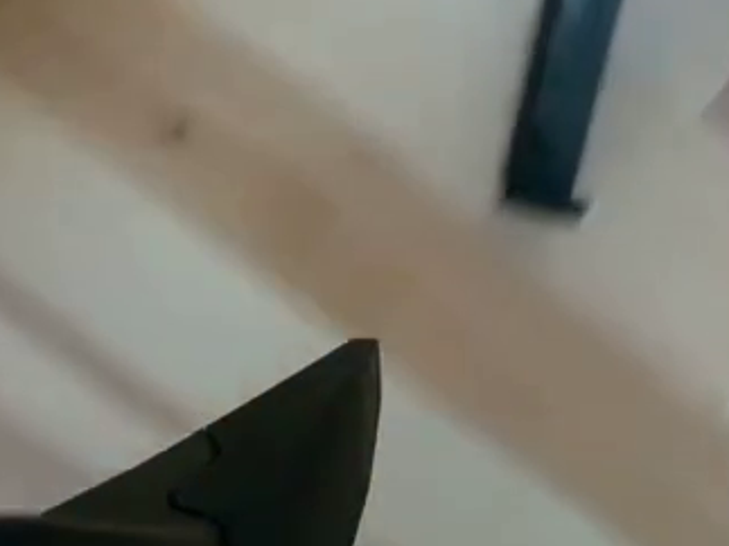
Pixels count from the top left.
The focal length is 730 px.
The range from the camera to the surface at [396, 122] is 16.3 centimeters.
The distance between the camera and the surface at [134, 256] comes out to 17.6 centimeters.
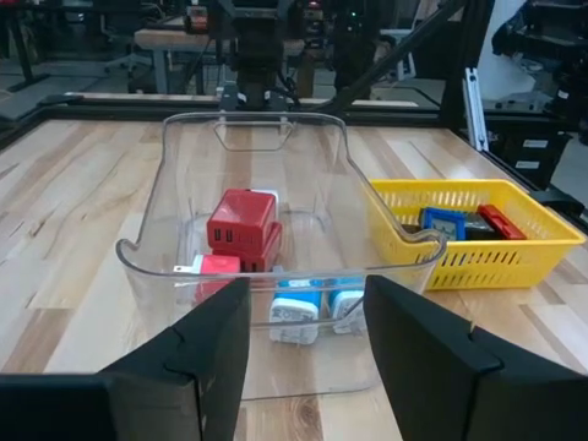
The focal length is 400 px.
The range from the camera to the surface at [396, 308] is 8.5 centimeters.
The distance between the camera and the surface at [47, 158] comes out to 54.7 centimeters.
